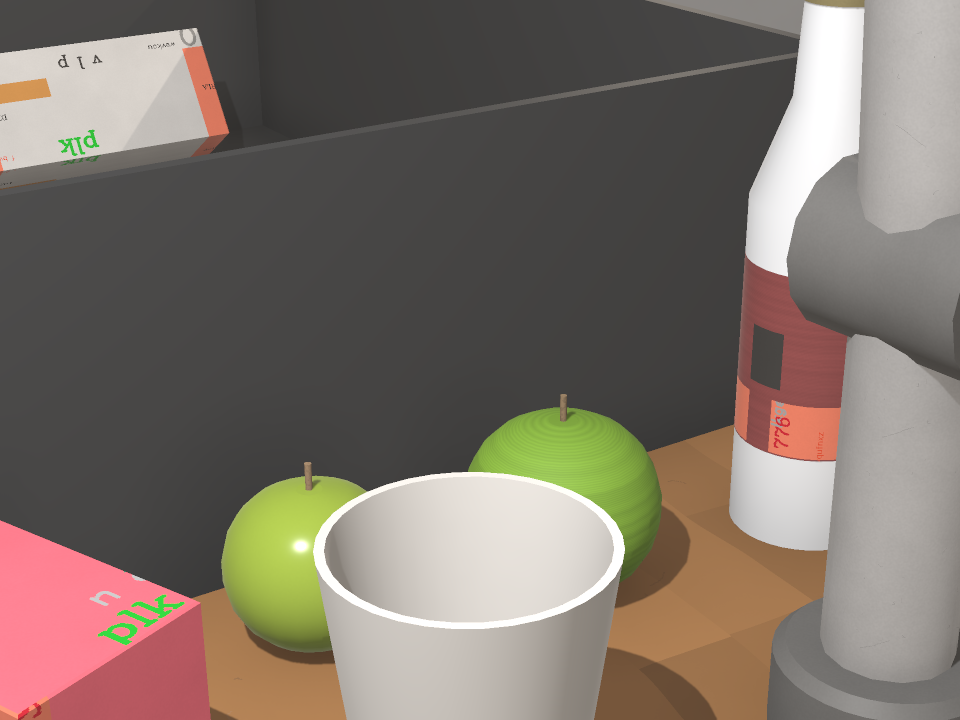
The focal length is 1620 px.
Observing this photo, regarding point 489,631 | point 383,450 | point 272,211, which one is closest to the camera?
point 489,631

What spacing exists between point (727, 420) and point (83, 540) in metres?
0.311

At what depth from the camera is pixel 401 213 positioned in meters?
0.612

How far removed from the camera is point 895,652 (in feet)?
1.641

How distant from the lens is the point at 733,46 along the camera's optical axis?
2.524ft

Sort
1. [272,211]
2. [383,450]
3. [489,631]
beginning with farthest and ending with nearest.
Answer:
[383,450] → [272,211] → [489,631]

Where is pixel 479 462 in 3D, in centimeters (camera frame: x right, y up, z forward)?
(0.0, -3.8, 60.0)

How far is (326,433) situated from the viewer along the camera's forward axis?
2.057ft

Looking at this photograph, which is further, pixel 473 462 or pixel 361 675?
pixel 473 462

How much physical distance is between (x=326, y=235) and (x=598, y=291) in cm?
13.7

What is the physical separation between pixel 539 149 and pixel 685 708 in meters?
0.225

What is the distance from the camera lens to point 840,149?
0.591 m

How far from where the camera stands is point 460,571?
1.631ft

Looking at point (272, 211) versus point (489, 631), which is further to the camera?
point (272, 211)

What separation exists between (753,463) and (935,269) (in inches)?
8.64

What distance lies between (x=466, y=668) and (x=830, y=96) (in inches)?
10.96

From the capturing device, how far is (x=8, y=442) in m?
0.554

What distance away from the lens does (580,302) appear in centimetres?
67.7

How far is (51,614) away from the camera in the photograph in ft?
1.517

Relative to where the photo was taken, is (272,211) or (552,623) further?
(272,211)

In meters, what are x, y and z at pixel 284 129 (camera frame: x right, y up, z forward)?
(-0.146, 0.172, 1.203)

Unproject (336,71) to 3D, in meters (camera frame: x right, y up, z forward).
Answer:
(-0.099, 0.199, 1.114)

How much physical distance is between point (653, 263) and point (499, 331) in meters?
0.081
